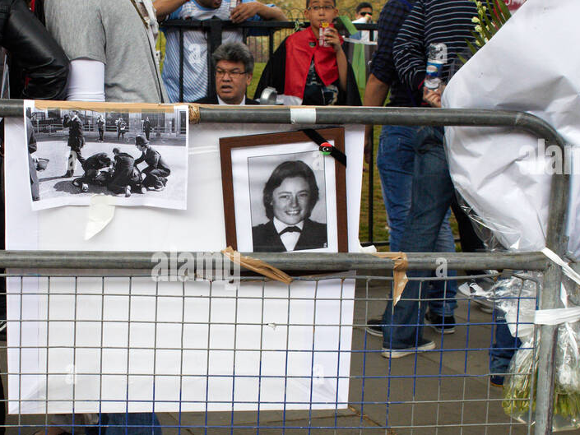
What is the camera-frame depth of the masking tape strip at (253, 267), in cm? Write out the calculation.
Edge pixels: (222, 251), (292, 281)
Real span across the view: about 23.8 cm
Span in pixels = sqrt((292 - 222)^2 + (281 - 251)^2) = 76 px
Focal length: about 890 px
Depth = focal length * real span / span in pixels = 890 * 23.8 / 76 = 278.7 cm
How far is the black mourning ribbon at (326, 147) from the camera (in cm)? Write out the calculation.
Edge pixels: (303, 129), (346, 164)
Real span across the view: about 17.7 cm
Span in pixels = sqrt((346 - 303)^2 + (164 - 129)^2) = 55 px
Depth = focal length * real span / span in pixels = 890 * 17.7 / 55 = 286.4 cm
